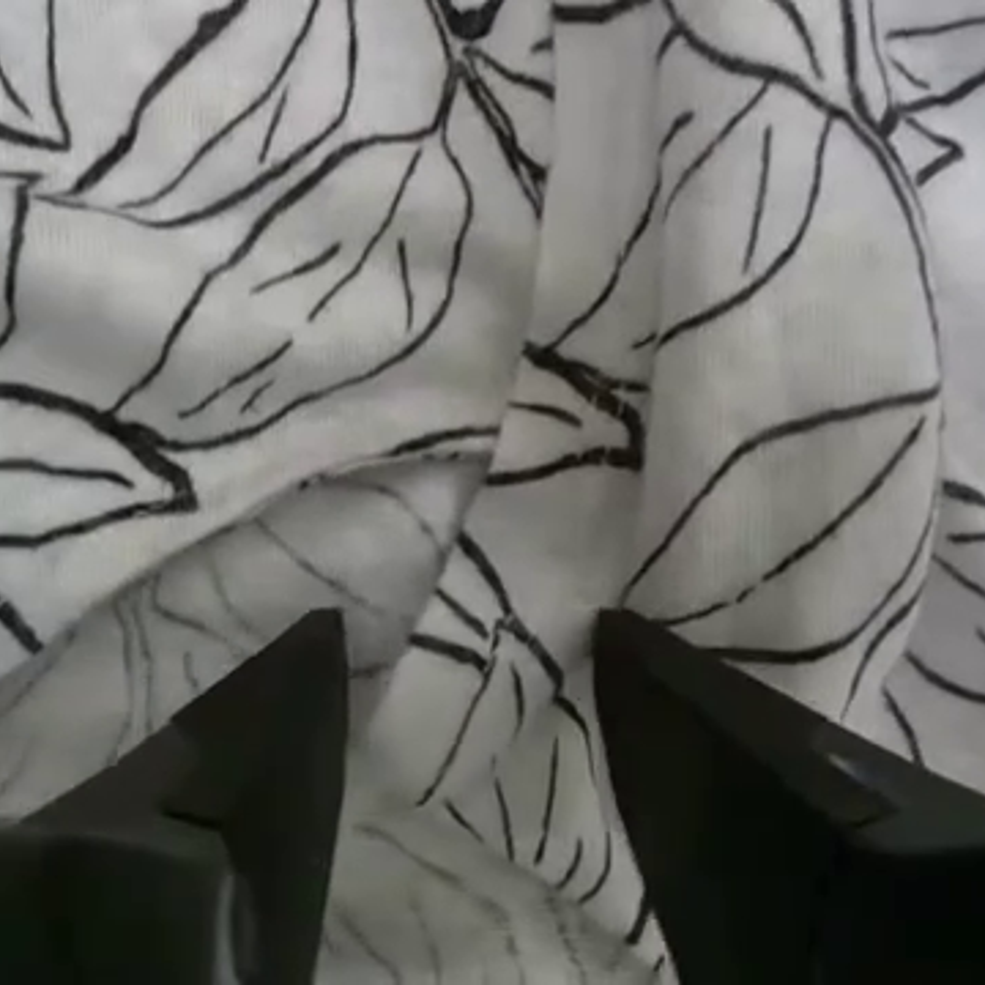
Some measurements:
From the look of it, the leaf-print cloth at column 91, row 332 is 10.7 centimeters from the camera.
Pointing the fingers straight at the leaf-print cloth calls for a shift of 4.6 centimeters left and 3.8 centimeters up.
